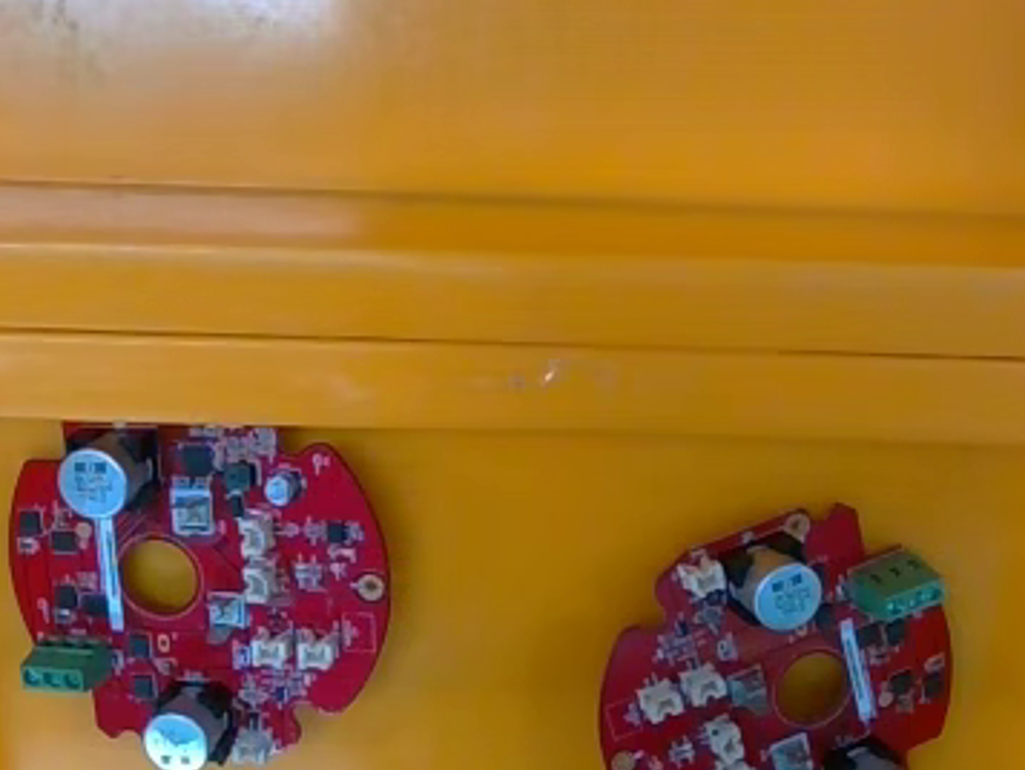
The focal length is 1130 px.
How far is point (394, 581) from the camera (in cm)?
27.0
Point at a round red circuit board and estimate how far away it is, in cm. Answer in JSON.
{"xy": [285, 604], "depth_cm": 25.8}
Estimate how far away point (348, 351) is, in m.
0.189
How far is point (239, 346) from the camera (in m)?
0.189
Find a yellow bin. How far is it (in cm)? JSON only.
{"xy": [793, 67], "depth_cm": 23.5}
